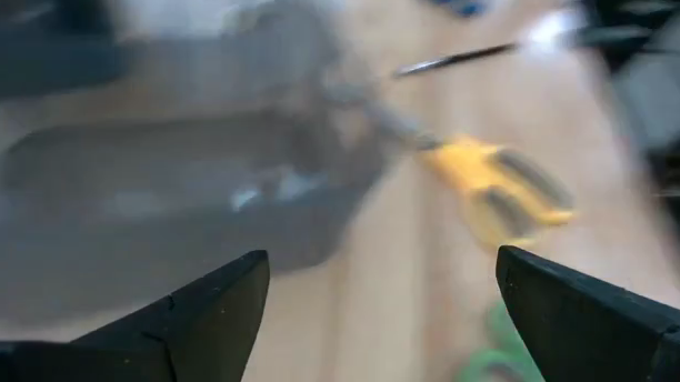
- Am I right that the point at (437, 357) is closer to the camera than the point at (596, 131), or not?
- Yes
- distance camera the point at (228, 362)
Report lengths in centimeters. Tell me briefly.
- From the lens, the point at (228, 362) is about 8.0 centimetres away.
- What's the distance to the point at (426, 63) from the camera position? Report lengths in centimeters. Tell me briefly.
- In this image, the depth of the point at (426, 63) is roughly 32.8 centimetres.
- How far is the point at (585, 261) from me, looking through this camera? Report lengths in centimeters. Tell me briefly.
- Seen from the camera, the point at (585, 261) lies at a depth of 23.3 centimetres.
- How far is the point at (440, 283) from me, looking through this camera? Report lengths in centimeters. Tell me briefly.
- Measured from the camera, the point at (440, 283) is 20.8 centimetres away.
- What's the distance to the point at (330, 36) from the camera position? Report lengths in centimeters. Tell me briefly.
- Along the camera's viewing axis, the point at (330, 36) is 33.3 centimetres out.
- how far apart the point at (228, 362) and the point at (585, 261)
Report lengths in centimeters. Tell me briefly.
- The distance separating the point at (228, 362) and the point at (585, 261) is roughly 24.3 centimetres.
